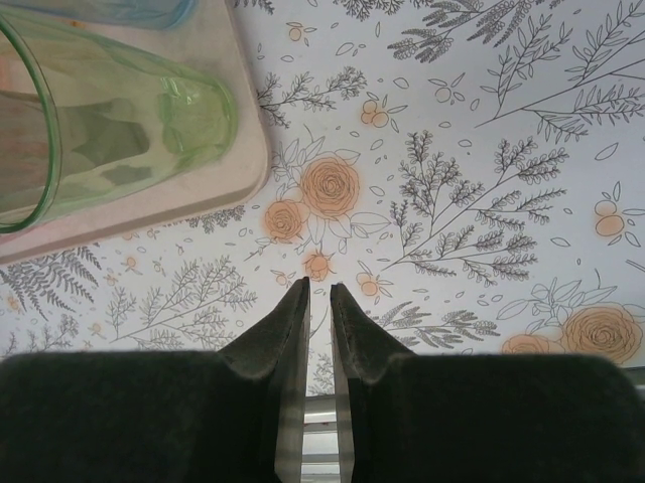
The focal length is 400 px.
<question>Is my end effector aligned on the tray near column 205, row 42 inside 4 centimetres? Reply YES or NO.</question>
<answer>NO</answer>
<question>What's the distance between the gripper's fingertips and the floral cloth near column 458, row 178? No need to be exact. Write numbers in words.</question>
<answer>twelve centimetres</answer>
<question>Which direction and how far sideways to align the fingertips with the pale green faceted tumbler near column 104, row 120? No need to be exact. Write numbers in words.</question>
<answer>left eight centimetres</answer>
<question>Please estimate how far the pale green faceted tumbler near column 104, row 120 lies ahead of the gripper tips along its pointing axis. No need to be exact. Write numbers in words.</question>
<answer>five centimetres</answer>
